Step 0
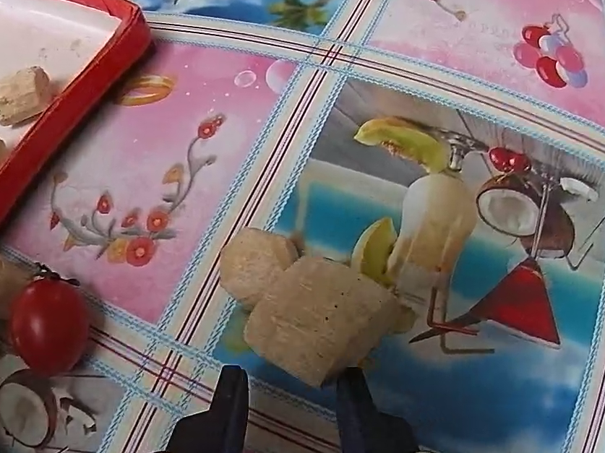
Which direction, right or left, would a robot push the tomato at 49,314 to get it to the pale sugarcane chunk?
right
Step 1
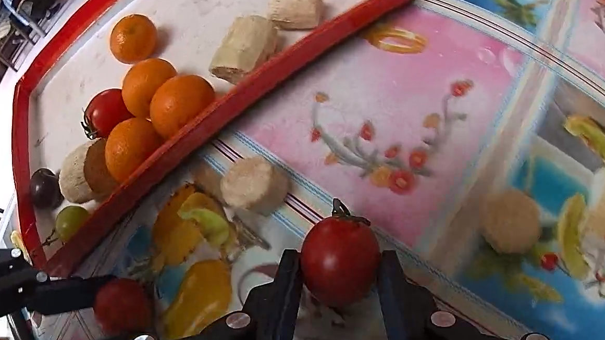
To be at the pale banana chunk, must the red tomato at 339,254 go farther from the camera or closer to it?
farther
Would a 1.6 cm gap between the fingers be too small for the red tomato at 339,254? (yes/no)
yes
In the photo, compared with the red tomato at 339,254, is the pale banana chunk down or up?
up
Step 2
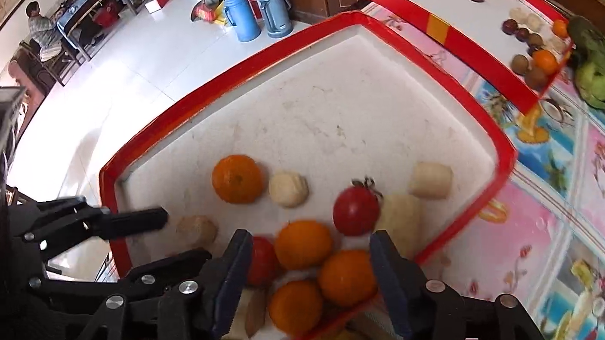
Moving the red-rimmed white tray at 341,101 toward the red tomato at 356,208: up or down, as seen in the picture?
down
